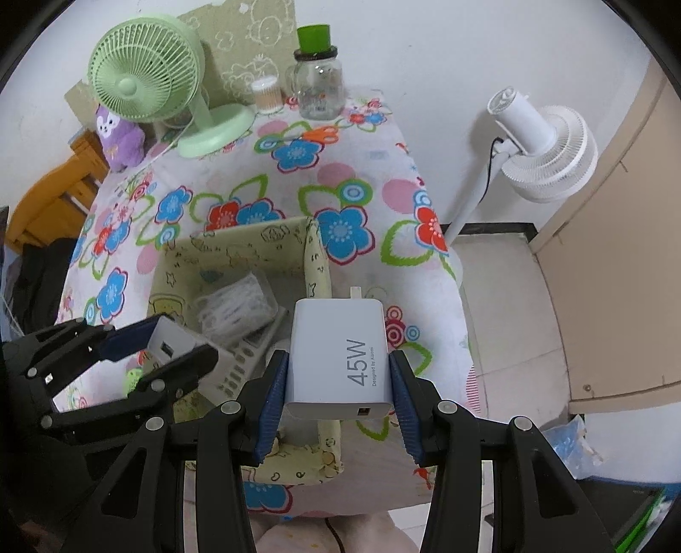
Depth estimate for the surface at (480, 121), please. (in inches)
I'd estimate 21.2 inches.
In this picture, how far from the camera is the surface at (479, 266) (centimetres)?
I'd say 106.7 centimetres.
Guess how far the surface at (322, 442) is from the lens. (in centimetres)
The camera is 14.6 centimetres from the surface at (322, 442).
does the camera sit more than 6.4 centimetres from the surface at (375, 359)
Yes.
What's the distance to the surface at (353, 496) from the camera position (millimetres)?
The depth is 205 millimetres.
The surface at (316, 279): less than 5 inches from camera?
No.
